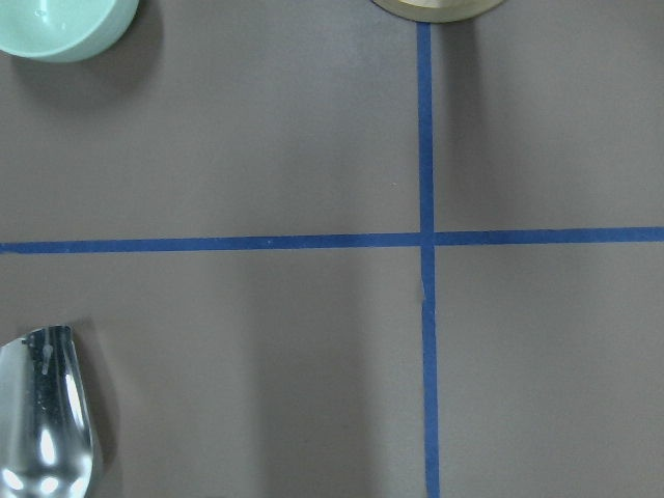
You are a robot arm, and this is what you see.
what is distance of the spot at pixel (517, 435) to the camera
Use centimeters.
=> 34.2 centimetres
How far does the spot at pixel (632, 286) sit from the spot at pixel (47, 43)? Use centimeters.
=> 47.4 centimetres
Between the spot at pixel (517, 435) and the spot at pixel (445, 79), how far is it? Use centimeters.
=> 26.2 centimetres
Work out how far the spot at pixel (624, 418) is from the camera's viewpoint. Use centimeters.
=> 33.2 centimetres
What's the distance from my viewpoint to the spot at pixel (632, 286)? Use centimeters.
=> 33.2 centimetres
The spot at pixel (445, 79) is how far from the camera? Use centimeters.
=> 35.0 centimetres
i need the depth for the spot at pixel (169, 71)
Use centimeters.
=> 37.9 centimetres
